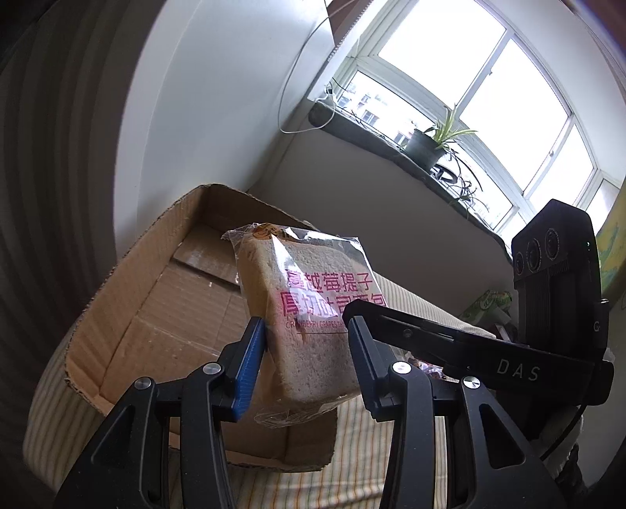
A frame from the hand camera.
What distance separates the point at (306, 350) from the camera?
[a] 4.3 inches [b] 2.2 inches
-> [a]
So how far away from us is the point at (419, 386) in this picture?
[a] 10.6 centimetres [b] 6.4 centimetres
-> [b]
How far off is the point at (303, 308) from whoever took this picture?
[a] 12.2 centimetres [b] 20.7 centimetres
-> [a]
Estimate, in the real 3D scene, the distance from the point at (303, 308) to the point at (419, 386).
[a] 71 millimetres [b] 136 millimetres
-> [a]
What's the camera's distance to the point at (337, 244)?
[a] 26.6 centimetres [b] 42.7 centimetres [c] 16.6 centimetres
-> [c]
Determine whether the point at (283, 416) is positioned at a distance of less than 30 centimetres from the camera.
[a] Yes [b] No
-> [a]
